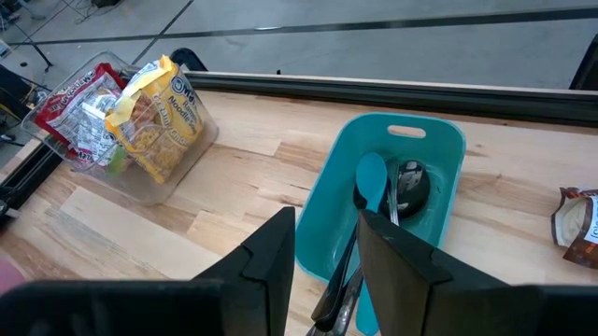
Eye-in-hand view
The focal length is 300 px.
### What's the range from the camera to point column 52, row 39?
417.0 centimeters or so.

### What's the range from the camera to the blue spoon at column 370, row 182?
28.5 centimeters or so.

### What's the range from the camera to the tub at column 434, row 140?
26.6 centimeters or so.

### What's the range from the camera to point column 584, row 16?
136.8 centimeters or so.

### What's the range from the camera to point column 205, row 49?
246.9 centimeters or so.

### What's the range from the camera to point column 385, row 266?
7.8 centimeters or so.

